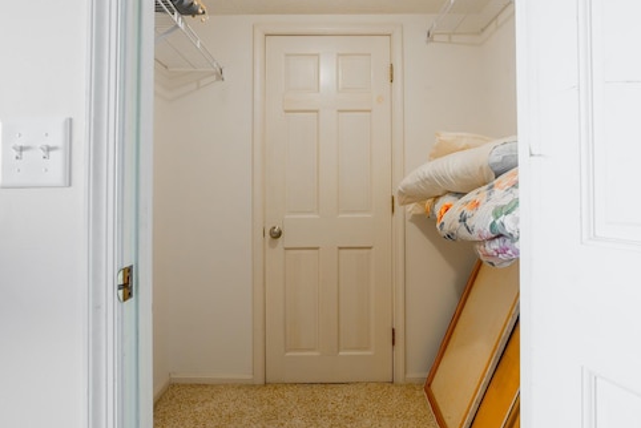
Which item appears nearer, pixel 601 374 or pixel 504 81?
pixel 601 374

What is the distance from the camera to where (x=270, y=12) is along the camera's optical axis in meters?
2.76

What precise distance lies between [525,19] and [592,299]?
46 cm

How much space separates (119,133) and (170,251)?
6.95 ft

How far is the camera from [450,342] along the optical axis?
245cm

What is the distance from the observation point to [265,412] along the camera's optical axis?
2320 millimetres

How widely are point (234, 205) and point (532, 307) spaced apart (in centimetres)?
223

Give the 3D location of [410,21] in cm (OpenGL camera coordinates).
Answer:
(54, 113, -273)

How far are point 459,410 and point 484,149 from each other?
3.85 feet

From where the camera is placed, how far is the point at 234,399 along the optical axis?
2497 mm

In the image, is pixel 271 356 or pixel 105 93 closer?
pixel 105 93

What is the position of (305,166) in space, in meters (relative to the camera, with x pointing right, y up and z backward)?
(-0.09, 0.28, -2.76)

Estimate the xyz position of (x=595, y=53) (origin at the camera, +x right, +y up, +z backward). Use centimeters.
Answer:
(36, 21, -59)

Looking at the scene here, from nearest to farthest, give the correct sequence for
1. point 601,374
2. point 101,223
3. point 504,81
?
point 601,374 → point 101,223 → point 504,81

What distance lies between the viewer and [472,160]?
1.54 metres

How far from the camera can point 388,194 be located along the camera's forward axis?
2718 millimetres

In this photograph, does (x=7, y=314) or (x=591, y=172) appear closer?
(x=591, y=172)

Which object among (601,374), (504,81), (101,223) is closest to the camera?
(601,374)

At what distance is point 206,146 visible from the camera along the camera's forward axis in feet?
9.12

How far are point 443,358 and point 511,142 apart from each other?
1468mm

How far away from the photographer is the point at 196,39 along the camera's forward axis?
230 centimetres

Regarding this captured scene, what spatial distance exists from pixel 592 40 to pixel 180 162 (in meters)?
2.50

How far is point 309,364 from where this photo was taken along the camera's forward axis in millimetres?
2730
